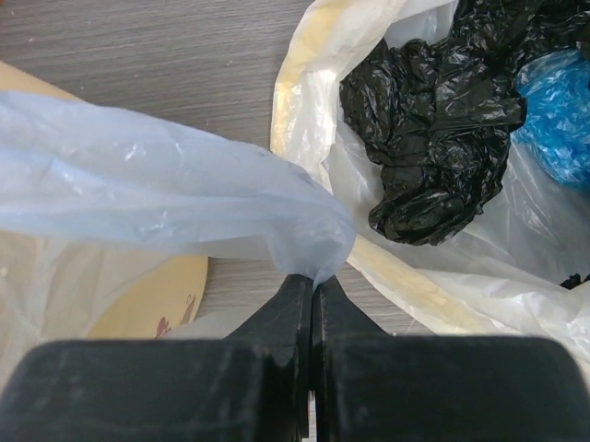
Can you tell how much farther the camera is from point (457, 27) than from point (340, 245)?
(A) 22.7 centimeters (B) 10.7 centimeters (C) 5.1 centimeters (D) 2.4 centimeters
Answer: B
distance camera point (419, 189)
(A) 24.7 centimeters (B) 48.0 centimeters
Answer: A
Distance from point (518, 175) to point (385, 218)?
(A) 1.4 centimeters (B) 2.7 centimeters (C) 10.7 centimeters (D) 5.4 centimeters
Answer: C
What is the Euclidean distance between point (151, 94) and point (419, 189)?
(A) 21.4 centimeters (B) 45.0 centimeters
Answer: A
